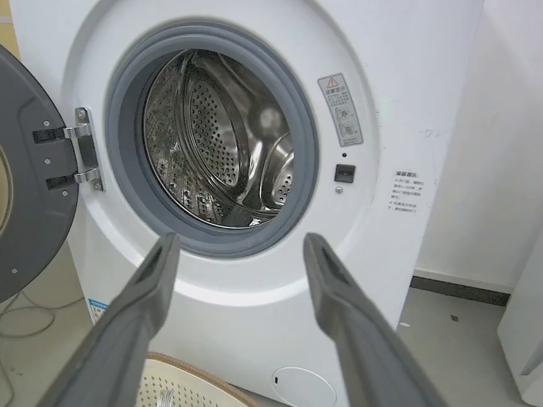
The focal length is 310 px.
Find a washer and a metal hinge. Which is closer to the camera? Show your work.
Washer: pixel (229, 124), depth ≈ 80.0 cm
Metal hinge: pixel (78, 133), depth ≈ 49.4 cm
Compare the depths: 49.4 < 80.0
Closer to the camera: metal hinge
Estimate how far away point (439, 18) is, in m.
0.270
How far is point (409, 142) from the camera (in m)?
0.321
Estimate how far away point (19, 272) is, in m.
0.511
